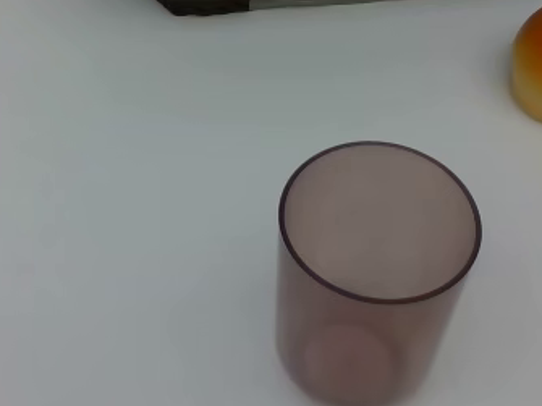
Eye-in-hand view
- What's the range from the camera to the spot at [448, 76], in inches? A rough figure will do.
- 20 inches
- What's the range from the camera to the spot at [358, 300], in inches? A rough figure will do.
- 13 inches
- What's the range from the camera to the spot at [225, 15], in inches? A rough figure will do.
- 21 inches
